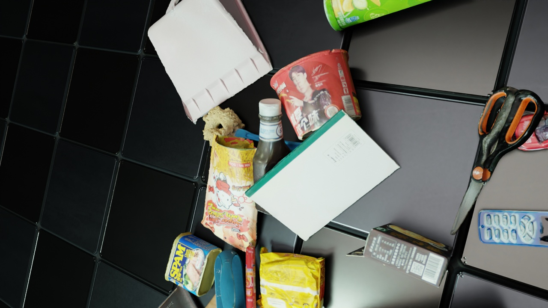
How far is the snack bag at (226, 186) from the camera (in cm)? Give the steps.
Edge pixels: (242, 138), (228, 243)
Physical size across the view ≈ 19.9 cm
Size in the image = sqrt((242 - 228)^2 + (243 - 138)^2) = 106 px
Focal length ≈ 390 px
Depth = focal length * physical size / size in the image = 390 * 19.9 / 106 = 73.2 cm
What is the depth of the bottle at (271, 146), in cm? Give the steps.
Edge pixels: (264, 98), (255, 184)
Physical size across the view ≈ 14.5 cm
Size in the image = sqrt((264 - 255)^2 + (184 - 98)^2) = 86 px
Depth = focal length * physical size / size in the image = 390 * 14.5 / 86 = 65.8 cm
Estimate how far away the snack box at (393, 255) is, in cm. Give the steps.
Edge pixels: (347, 254), (439, 286)
Physical size across the view ≈ 14.1 cm
Size in the image = sqrt((439 - 347)^2 + (286 - 254)^2) = 97 px
Depth = focal length * physical size / size in the image = 390 * 14.1 / 97 = 56.7 cm
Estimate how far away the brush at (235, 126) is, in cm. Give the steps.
Edge pixels: (203, 137), (300, 142)
Physical size across the view ≈ 18.5 cm
Size in the image = sqrt((300 - 203)^2 + (142 - 137)^2) = 97 px
Depth = focal length * physical size / size in the image = 390 * 18.5 / 97 = 74.4 cm
